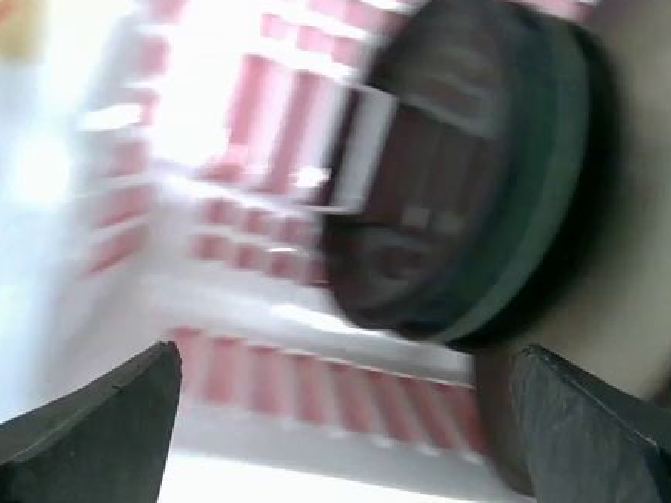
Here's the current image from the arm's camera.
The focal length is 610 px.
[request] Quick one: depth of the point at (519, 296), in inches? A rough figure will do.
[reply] 9in
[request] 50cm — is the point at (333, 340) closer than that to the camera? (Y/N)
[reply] Y
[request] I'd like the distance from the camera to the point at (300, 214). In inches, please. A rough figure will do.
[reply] 13in
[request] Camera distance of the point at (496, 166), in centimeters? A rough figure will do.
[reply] 20cm
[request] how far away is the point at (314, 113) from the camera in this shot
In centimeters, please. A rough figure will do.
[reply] 29cm
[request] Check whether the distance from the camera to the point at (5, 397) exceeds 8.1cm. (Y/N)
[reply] Y
